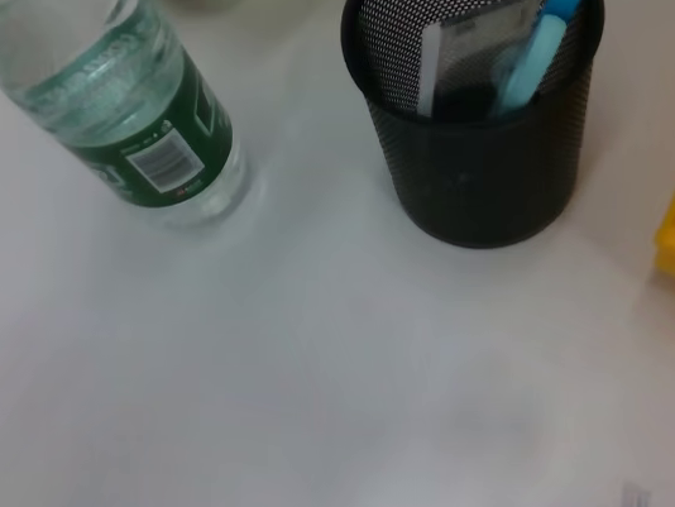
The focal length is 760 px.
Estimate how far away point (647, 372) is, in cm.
28.4
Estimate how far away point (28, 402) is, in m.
0.33
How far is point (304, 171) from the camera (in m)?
0.35
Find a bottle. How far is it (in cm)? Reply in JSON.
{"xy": [68, 34], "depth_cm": 24.0}
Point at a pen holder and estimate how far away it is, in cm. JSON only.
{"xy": [478, 183], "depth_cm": 26.6}
